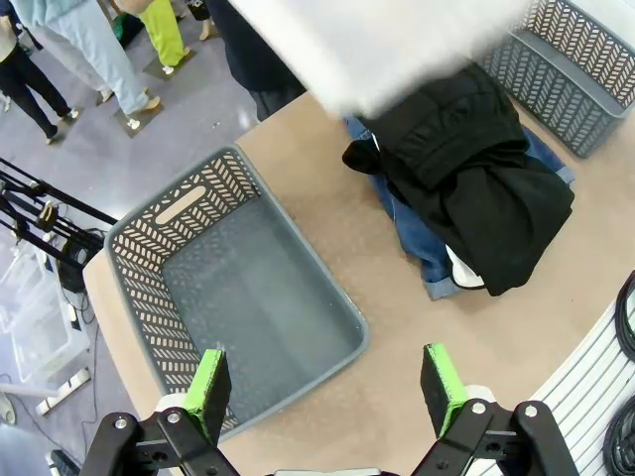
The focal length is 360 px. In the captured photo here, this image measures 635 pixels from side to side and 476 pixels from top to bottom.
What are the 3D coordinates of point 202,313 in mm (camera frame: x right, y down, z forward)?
(-163, 106, 491)

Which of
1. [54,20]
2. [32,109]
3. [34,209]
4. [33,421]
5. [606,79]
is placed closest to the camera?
[606,79]

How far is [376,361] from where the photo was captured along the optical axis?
428 mm

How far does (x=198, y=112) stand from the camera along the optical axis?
1.87 metres

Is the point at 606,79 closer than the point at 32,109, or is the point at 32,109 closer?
the point at 606,79

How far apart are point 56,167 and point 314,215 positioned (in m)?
2.43

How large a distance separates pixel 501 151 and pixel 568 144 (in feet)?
0.73

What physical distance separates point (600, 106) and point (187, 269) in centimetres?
64.6

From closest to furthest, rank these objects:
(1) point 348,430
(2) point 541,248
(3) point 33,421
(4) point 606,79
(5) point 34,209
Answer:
(2) point 541,248 < (1) point 348,430 < (4) point 606,79 < (5) point 34,209 < (3) point 33,421

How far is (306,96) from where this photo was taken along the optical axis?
1.983ft

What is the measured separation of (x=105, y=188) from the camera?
1820mm

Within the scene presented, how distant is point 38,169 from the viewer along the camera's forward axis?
2090mm

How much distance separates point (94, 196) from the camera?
182.0cm

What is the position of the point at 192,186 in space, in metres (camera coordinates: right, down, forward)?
(-0.165, -0.071, 0.457)

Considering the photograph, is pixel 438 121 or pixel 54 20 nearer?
pixel 438 121

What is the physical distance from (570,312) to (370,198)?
328 mm

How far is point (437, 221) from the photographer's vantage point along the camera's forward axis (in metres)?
0.37

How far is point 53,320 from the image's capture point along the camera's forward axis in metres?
1.51

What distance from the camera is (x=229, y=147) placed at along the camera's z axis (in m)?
0.43

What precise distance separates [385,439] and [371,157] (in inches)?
14.18

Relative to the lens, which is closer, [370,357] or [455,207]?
[455,207]

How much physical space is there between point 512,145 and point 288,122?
0.36m

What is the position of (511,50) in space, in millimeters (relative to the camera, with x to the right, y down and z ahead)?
(302, -295, 445)
